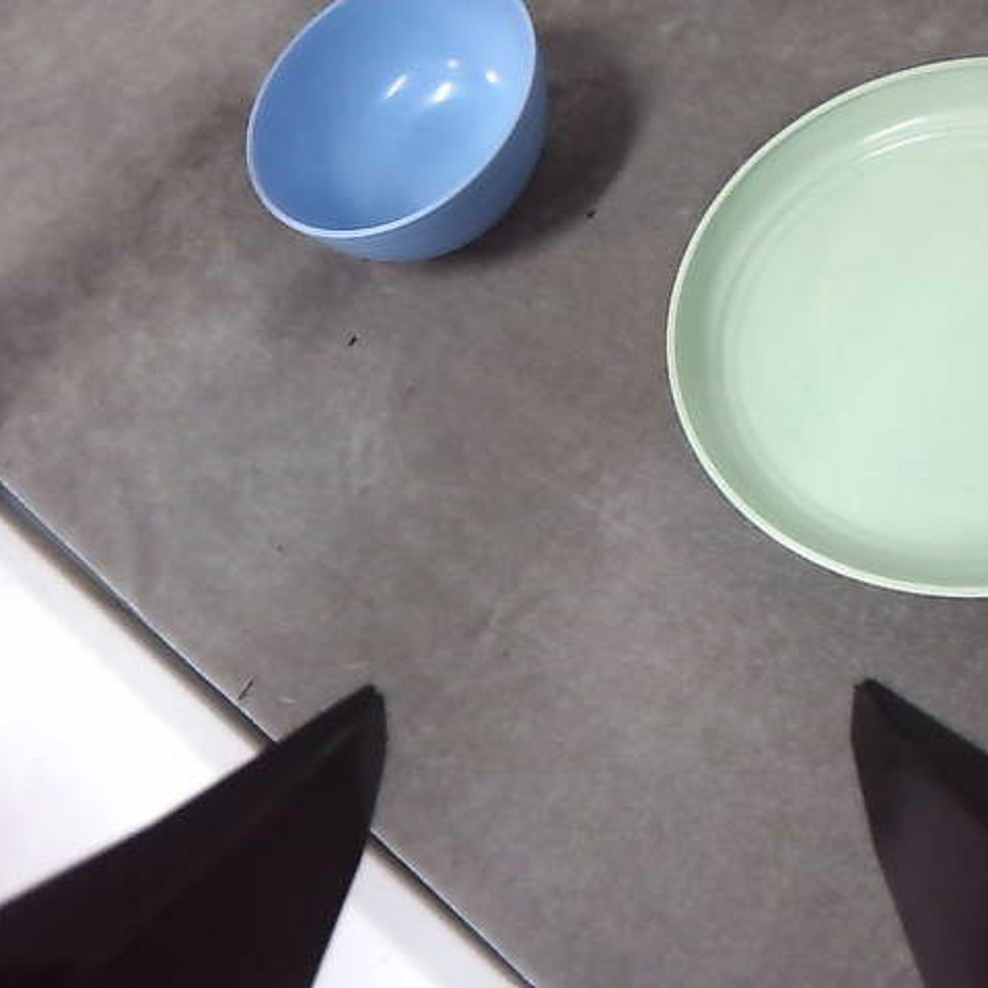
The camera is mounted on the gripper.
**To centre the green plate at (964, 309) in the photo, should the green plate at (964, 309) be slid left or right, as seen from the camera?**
left

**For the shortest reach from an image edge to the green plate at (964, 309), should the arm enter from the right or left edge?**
right

